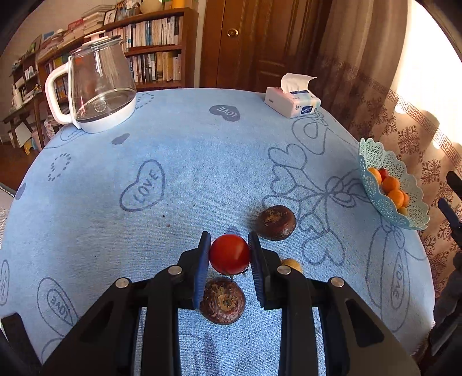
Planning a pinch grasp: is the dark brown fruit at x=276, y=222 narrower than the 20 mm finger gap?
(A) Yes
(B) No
(B) No
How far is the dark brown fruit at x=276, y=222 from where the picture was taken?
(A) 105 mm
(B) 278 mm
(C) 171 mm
(C) 171 mm
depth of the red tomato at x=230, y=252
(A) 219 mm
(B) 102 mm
(B) 102 mm
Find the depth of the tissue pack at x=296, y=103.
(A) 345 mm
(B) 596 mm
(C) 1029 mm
(A) 345 mm
